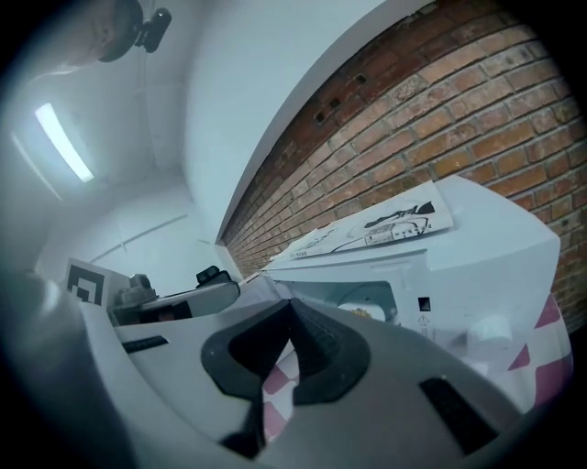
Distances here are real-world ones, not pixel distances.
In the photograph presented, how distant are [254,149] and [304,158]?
0.702ft

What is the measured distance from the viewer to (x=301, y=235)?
0.764 m

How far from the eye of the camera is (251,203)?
100.2 centimetres

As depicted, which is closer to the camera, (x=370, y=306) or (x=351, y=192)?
(x=370, y=306)

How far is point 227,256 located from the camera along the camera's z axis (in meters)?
2.284

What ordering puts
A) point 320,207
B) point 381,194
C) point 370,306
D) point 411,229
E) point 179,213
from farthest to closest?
point 179,213 > point 320,207 > point 381,194 > point 370,306 > point 411,229

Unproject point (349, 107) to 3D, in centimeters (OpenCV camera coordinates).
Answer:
(17.8, -39.7, 33.5)

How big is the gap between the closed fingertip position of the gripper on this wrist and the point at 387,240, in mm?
107

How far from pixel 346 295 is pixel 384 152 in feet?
1.478

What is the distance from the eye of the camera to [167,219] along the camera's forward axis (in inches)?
74.39

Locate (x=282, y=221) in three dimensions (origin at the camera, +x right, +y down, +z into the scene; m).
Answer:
(-0.065, -0.067, 0.826)

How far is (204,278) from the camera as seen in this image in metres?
1.694

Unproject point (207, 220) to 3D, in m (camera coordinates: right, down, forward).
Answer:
(-1.225, -0.171, 1.792)

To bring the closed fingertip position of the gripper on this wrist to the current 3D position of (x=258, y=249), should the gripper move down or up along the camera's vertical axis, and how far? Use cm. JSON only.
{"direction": "down", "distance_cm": 10.9}

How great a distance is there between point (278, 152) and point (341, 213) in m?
0.423

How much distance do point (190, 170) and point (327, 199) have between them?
2032mm

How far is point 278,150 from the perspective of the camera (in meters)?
0.616

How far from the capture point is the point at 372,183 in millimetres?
404

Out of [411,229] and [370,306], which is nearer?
[411,229]

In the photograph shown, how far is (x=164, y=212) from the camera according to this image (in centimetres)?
187.3

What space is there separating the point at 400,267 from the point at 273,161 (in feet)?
2.359

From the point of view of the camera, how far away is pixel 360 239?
0.475 ft

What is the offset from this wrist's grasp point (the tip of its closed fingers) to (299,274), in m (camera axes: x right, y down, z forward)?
(0.017, 0.019, 0.125)

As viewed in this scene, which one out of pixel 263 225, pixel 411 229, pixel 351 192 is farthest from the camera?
pixel 263 225

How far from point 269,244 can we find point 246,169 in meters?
0.589

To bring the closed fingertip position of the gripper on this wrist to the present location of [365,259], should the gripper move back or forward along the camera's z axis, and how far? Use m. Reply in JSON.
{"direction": "forward", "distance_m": 0.025}

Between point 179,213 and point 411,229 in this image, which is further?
point 179,213
